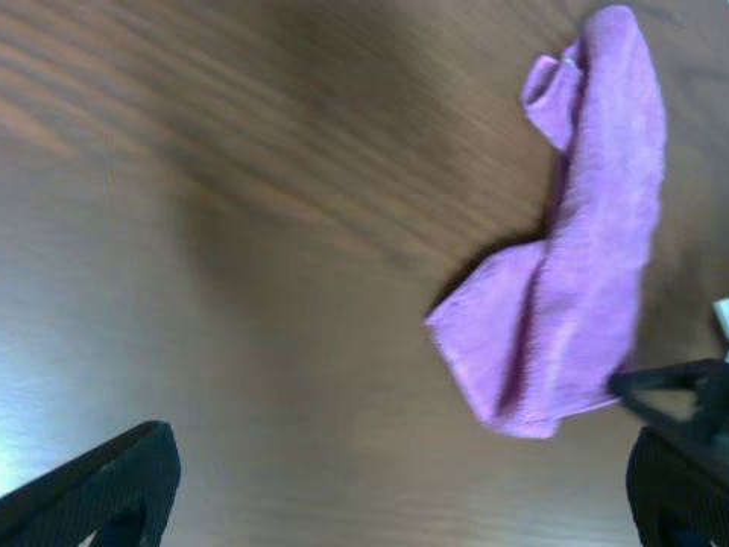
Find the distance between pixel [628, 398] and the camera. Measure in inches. 14.0
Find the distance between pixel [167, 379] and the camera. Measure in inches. 9.6
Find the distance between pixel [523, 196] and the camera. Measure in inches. 13.3
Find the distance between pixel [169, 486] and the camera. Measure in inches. 3.8
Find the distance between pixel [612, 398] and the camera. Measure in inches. 14.5
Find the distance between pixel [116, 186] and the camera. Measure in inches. 9.2
